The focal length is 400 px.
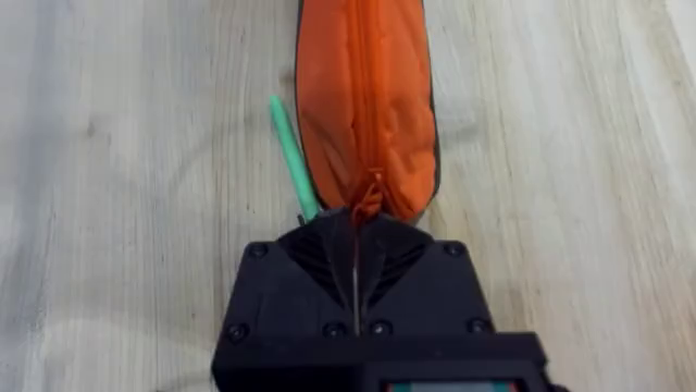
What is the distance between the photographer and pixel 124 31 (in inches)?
10.68

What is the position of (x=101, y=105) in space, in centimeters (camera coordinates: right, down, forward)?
(-16.2, -5.5, 25.6)

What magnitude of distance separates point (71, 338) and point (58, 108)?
14.2 cm

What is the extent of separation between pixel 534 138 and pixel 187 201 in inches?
9.39

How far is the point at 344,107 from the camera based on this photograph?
0.648 feet

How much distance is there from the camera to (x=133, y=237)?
23.8 cm

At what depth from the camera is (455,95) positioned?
0.937ft

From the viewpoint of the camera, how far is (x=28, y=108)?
0.251 m

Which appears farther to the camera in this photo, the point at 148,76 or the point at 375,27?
the point at 148,76

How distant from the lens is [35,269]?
227 millimetres

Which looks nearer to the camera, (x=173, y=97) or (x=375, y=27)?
(x=375, y=27)

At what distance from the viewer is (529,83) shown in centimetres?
29.5

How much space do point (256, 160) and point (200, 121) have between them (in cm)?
4.5

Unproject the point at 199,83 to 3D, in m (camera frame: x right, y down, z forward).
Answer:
(-0.103, -0.072, 0.268)

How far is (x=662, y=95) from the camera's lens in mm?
305

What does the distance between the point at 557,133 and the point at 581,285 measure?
0.351 ft
